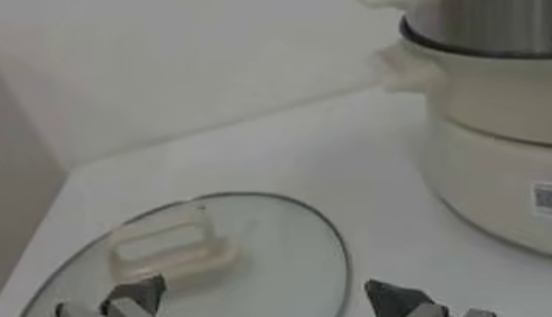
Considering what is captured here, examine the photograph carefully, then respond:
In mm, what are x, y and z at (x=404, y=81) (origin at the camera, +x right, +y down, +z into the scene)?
(88, -53, 361)

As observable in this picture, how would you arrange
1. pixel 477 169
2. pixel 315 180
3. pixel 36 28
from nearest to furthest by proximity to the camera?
pixel 477 169, pixel 315 180, pixel 36 28

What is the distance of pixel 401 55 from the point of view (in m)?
0.384

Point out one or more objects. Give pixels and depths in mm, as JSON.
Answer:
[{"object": "lid", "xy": [276, 263], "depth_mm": 422}]

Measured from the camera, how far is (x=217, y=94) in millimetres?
699

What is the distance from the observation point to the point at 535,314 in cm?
32.4

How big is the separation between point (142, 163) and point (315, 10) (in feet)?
0.979

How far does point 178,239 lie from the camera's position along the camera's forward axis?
0.395 meters

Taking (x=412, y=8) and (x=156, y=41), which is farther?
(x=156, y=41)

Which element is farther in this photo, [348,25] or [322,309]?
[348,25]

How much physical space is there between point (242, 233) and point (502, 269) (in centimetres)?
21.6

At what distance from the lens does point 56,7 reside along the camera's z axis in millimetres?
636

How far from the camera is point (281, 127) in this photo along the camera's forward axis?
2.159ft

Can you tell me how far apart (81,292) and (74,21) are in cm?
37.0

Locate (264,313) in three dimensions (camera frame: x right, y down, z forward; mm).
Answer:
(-9, 114, 379)

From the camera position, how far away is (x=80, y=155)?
2.365 ft

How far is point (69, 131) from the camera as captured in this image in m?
0.706

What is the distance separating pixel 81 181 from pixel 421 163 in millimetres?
427
